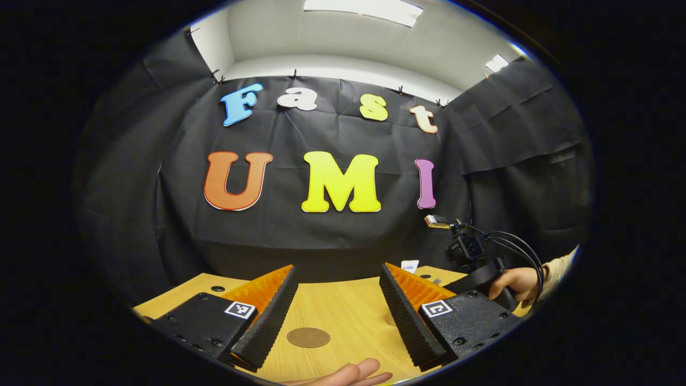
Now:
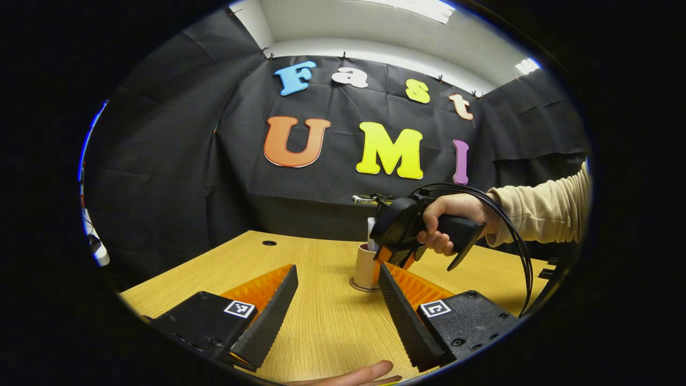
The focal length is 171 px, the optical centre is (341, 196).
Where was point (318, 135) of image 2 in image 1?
[259, 172]
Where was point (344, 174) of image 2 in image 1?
[289, 215]
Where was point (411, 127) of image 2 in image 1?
[364, 151]
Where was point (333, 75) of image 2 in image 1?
[279, 98]
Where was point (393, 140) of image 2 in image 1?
[343, 170]
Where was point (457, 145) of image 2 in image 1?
[420, 165]
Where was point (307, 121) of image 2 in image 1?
[248, 156]
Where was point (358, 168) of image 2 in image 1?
[304, 207]
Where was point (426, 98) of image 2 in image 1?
[384, 115]
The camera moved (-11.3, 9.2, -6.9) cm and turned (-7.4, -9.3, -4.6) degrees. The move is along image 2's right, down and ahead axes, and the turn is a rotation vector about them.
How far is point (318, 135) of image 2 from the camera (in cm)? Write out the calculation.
Match in image 1: (259, 172)
Lens distortion: too large to triangulate
Estimated depth ≈ 71.7 cm
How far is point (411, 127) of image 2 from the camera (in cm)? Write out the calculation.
Match in image 1: (364, 151)
Lens distortion: too large to triangulate
Estimated depth ≈ 79.7 cm
